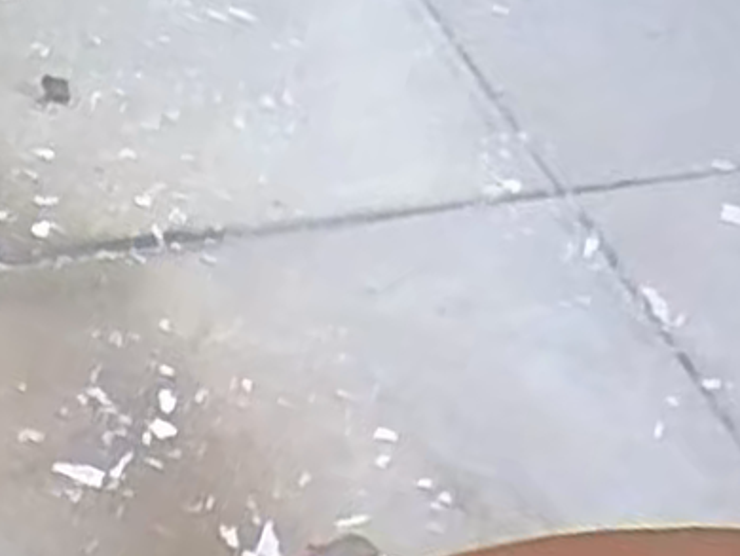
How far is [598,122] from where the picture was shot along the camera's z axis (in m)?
0.964

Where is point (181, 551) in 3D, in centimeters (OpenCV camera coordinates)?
(-8.5, 12.2, 65.6)

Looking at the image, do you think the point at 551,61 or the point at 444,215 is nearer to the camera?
the point at 444,215

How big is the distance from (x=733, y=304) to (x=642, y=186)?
111mm

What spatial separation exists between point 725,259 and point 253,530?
35.2 centimetres

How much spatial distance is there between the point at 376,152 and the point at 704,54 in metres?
0.302

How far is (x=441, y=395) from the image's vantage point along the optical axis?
0.742 m

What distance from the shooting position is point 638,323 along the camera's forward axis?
82.2 cm

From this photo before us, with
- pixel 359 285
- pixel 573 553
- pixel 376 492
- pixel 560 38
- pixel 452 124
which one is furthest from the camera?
pixel 560 38

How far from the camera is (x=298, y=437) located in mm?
714

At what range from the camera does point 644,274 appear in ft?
2.774

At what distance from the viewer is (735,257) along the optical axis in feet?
2.859

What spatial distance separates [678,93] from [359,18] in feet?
0.745

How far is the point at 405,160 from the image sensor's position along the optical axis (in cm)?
88.5

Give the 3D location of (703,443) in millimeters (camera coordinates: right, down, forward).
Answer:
(167, 82, 759)

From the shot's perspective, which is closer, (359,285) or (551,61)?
(359,285)

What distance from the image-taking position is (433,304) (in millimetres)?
802

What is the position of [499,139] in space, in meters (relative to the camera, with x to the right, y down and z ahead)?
(0.083, -0.089, 0.927)

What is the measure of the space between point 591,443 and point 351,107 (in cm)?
28.1

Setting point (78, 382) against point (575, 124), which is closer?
point (78, 382)

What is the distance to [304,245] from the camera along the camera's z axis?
815 mm

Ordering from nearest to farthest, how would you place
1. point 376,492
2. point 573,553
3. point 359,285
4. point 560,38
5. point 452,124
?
point 573,553 → point 376,492 → point 359,285 → point 452,124 → point 560,38

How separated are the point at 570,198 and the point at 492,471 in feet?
0.783
